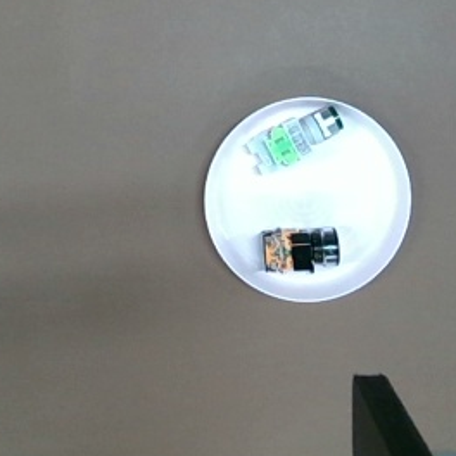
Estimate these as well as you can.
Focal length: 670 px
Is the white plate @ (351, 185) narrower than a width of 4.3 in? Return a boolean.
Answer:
False
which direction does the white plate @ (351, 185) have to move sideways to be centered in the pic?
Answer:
Left.
